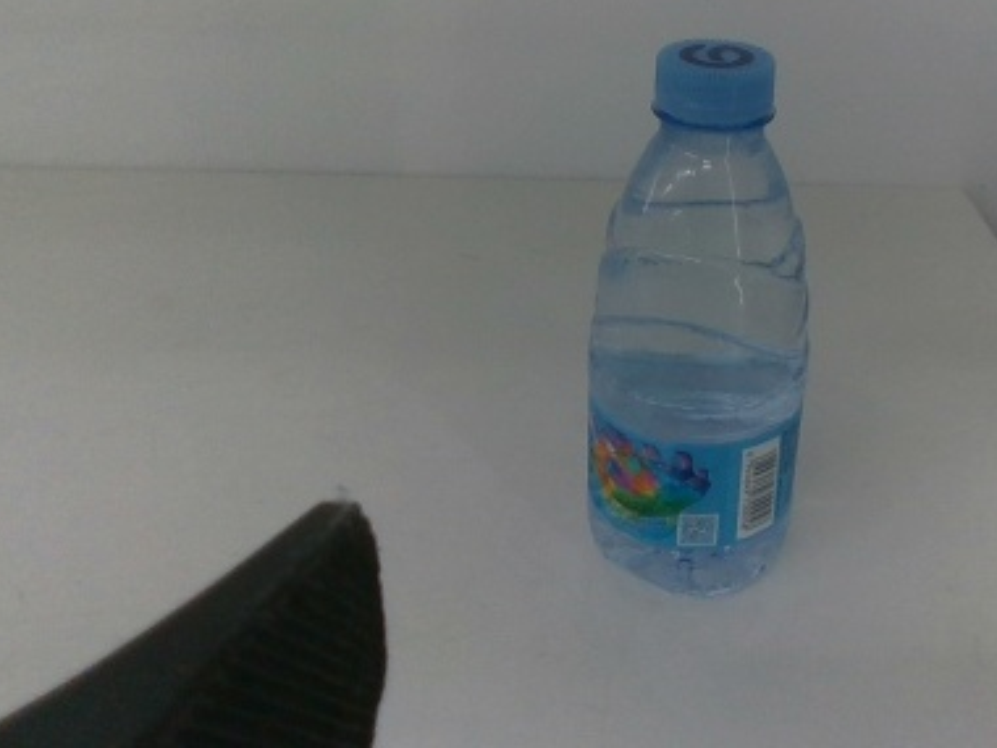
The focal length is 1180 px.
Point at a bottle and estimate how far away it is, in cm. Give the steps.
Pixel: (701, 297)
Edge pixels: (597, 314), (807, 320)
Size in the image = √((807 - 597)² + (320 - 314)²) = 210 px
Real size ≈ 6.1 cm
Distance from the camera = focal length · real size / size in the image = 1180 · 6.1 / 210 = 34.3 cm
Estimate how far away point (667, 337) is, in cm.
32.9
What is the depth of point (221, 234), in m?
0.571
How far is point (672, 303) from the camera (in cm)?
32.6
